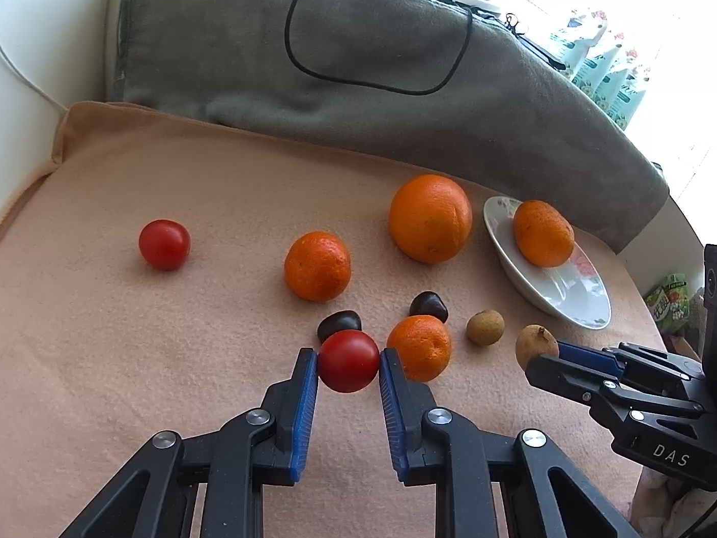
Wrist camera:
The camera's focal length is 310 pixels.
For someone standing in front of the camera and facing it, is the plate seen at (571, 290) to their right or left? left
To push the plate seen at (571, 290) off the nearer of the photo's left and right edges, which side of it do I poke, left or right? left
